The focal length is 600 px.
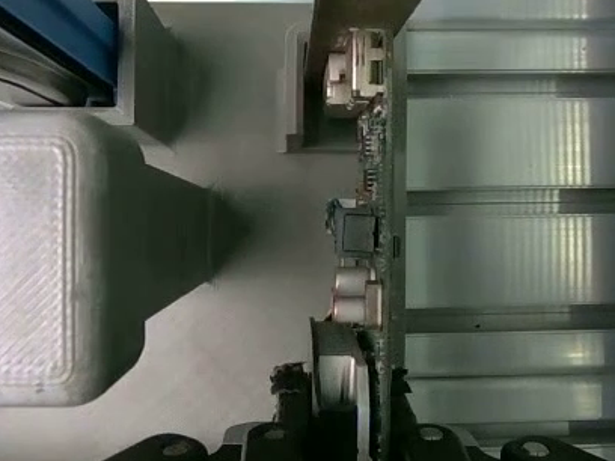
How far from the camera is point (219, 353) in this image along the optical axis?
19.5 centimetres

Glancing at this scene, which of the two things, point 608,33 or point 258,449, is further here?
point 608,33

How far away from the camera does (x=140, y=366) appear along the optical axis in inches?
7.68

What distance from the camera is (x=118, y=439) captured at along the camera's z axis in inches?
7.68

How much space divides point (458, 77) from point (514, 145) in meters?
0.03

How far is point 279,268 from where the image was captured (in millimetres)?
195

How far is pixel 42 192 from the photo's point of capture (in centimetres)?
5.4

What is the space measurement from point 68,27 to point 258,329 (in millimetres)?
109

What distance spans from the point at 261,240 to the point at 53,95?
0.08 metres

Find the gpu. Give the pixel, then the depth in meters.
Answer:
[362, 235], 0.138 meters

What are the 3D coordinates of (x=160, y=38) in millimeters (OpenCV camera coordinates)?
(-44, -58, 176)

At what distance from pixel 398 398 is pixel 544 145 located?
0.371 feet

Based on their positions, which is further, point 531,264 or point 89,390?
point 531,264

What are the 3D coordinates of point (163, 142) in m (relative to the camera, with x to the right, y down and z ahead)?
(-0.045, -0.028, 0.185)

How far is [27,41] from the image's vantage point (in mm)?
115

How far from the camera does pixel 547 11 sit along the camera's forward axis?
199 mm

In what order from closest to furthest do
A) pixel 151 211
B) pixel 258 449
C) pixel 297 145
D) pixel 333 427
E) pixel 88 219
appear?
pixel 88 219, pixel 151 211, pixel 258 449, pixel 333 427, pixel 297 145

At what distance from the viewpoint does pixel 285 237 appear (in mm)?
195
